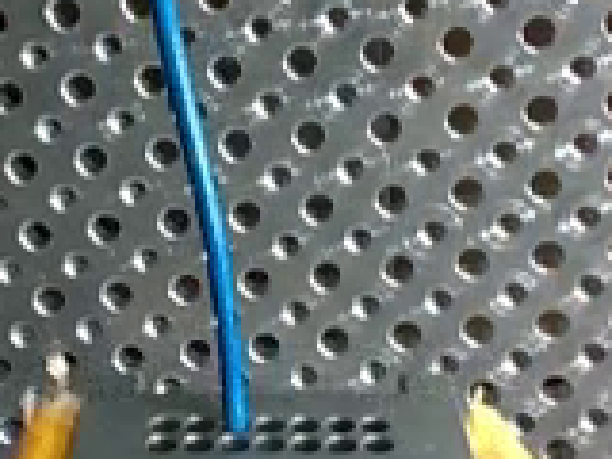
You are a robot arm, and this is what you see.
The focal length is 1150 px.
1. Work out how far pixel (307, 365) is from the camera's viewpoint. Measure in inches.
About 12.9 inches.
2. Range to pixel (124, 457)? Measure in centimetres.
About 11.5 centimetres.
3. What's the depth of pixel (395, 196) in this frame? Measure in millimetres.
About 314 millimetres.
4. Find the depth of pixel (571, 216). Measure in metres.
About 0.309 metres.
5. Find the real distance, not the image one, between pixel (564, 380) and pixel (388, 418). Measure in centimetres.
About 21.7 centimetres.
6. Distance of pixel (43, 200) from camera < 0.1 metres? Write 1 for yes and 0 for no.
0
